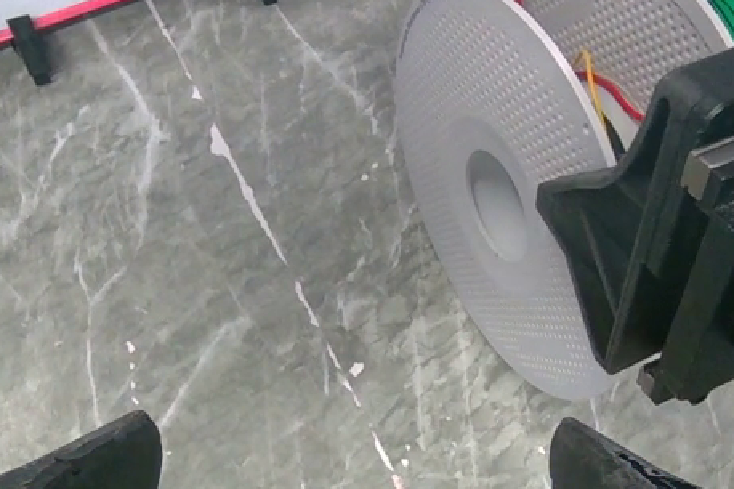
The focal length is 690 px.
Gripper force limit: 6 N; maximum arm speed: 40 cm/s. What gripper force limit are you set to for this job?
The gripper force limit is 6 N.
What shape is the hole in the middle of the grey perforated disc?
Round.
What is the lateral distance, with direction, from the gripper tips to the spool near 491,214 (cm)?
Right 5.8 centimetres
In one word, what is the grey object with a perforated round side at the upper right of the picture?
Spool
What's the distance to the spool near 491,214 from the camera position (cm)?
Approx. 34.2 centimetres
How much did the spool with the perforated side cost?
Can't tell from the photo.
